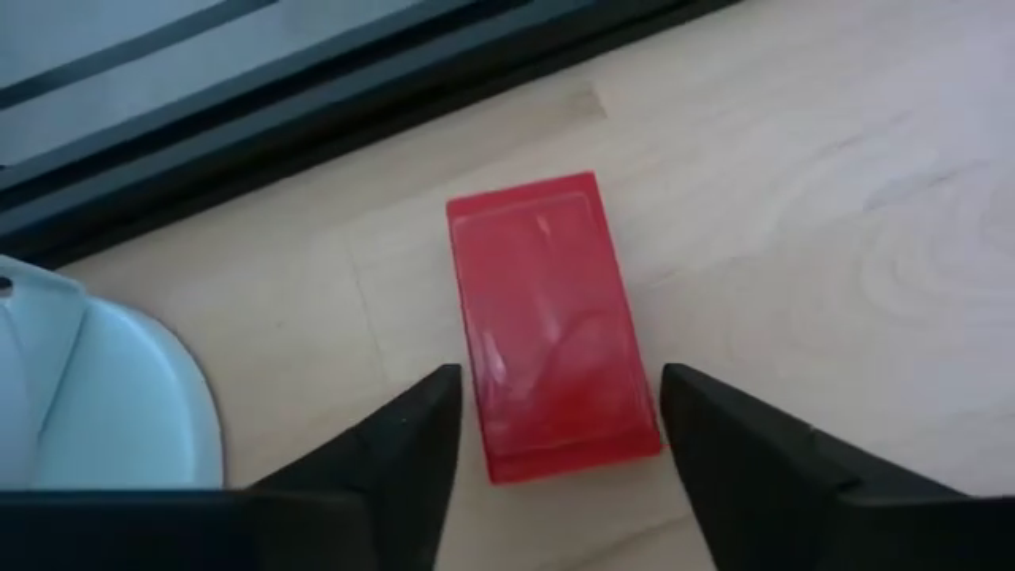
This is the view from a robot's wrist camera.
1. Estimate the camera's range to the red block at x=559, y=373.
about 10 cm
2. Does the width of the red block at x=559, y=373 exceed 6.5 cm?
no
